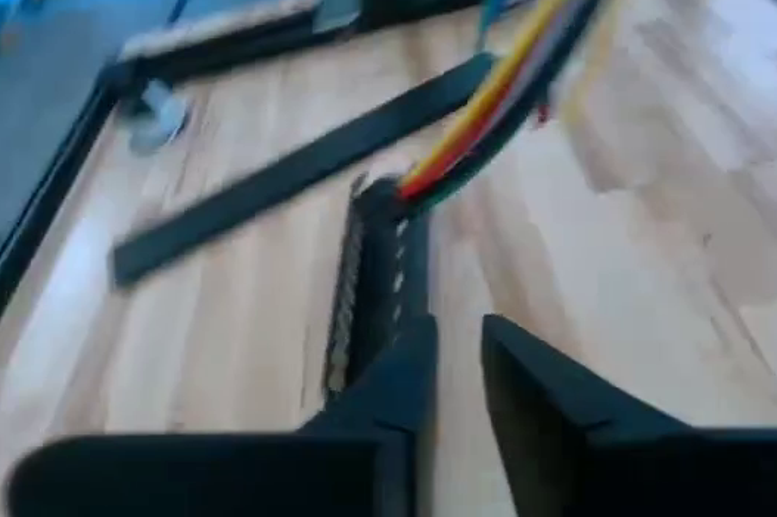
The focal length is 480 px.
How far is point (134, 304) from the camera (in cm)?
37.8
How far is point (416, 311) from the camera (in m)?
0.315
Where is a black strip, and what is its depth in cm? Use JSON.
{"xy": [369, 133], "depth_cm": 44.6}
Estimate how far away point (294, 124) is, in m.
0.493
